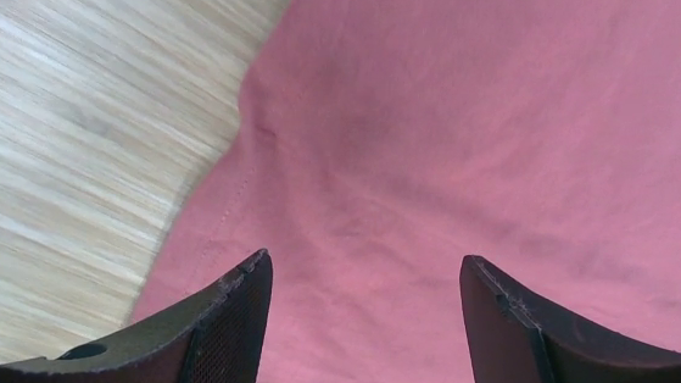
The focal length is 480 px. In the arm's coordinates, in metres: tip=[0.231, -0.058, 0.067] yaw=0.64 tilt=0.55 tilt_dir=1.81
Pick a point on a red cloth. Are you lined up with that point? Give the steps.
Red cloth: at (529, 90)
Spot straight below the gripper: (338, 200)
Offset right in the picture ≈ 0.082 m
Offset up in the picture ≈ 0.043 m
Picture right, in the arm's axes = (cos(yaw), sin(yaw)) = (cos(0.64), sin(0.64)) = (0.802, 0.597)
Picture up, in the arm's axes = (-sin(yaw), cos(yaw)) = (-0.597, 0.802)
Move = offset right * picture right + offset up * picture up = 0.082 * (0.802, 0.597) + 0.043 * (-0.597, 0.802) = (0.040, 0.083) m
Target = tip + move = (0.231, -0.058) + (0.040, 0.083) = (0.271, 0.025) m
Length of the move = sqrt(0.040^2 + 0.083^2) = 0.092 m
Lined up (within 0.02 m)? 0.092 >= 0.02, so no
